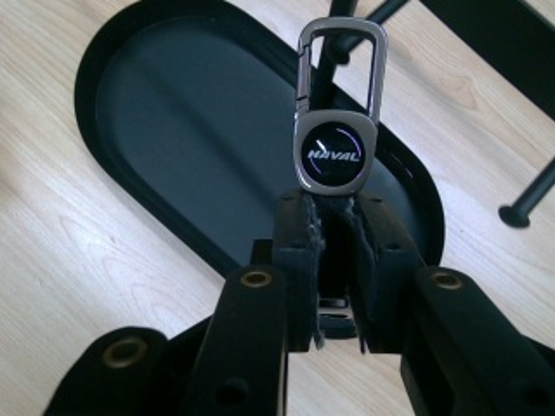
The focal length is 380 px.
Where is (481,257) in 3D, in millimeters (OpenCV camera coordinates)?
(161, 39, 288)

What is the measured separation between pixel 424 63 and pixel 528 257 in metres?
0.18

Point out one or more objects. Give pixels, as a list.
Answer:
- metal key fob (335,148)

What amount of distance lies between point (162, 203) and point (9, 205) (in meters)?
0.12

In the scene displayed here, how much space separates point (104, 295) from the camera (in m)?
0.29

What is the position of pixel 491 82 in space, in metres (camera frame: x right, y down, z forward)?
(0.177, -0.104, 0.300)

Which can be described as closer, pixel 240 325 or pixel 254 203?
pixel 240 325

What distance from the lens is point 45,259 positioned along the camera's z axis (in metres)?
0.29

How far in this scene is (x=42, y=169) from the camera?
29.7cm

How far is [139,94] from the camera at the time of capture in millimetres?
299

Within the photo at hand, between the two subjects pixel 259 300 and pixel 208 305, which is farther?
pixel 208 305

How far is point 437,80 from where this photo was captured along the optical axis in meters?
0.30

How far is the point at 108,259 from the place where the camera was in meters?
0.29

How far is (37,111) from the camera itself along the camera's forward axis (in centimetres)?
30.0

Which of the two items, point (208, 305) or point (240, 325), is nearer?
point (240, 325)

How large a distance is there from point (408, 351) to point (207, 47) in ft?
0.94

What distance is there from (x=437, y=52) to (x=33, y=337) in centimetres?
38.4

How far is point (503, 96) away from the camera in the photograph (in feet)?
0.98
